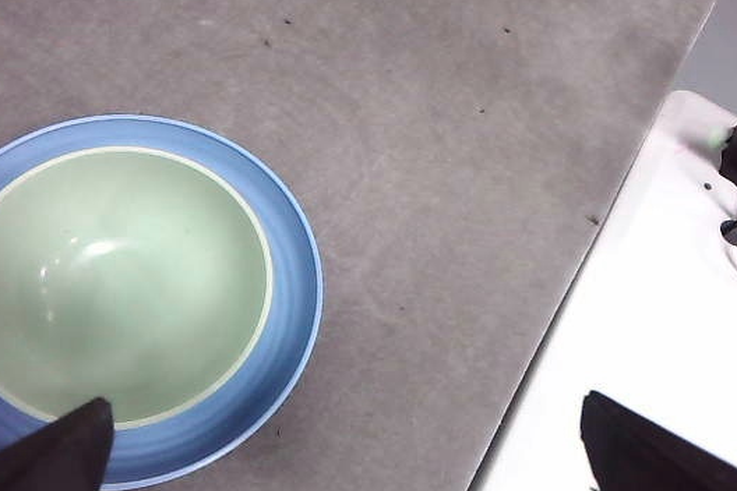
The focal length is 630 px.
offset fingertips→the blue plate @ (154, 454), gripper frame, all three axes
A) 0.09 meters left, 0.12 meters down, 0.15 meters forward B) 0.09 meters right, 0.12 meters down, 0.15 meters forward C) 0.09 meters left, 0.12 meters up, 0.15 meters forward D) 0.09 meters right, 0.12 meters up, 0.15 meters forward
A
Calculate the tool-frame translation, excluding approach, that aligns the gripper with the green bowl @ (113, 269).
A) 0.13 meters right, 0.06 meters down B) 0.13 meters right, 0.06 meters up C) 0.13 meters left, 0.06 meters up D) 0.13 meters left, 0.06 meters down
D
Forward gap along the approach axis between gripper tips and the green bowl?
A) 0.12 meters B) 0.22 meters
B
